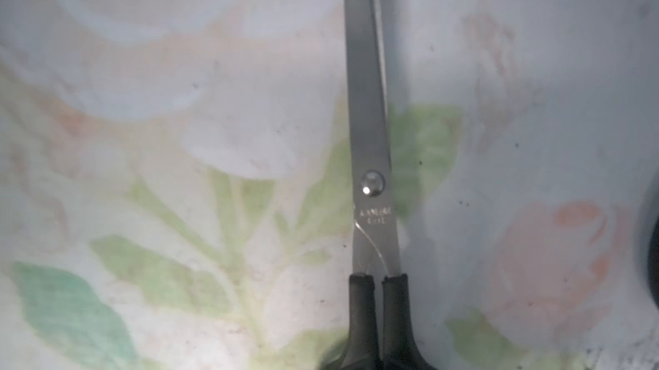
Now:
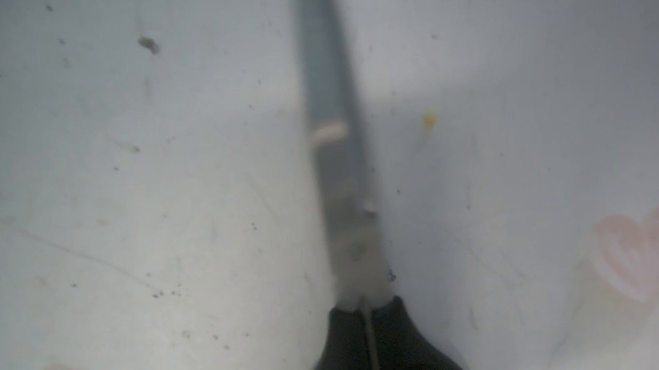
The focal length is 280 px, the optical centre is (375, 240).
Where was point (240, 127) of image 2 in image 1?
out of view
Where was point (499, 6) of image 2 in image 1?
out of view
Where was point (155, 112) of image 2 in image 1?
out of view
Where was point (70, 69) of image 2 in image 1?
out of view
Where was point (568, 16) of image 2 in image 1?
out of view
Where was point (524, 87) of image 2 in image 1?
out of view
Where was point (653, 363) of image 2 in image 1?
out of view
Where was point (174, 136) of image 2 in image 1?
out of view
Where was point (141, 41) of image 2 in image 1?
out of view
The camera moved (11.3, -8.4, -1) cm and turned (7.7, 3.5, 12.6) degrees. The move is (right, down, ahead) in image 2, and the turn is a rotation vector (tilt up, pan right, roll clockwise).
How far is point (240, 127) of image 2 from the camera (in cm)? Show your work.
Same point in image 1: out of view, so can't triangulate
Depth ≈ 8.4 cm
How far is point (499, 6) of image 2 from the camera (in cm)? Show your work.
Same point in image 1: out of view, so can't triangulate
Depth ≈ 8.5 cm
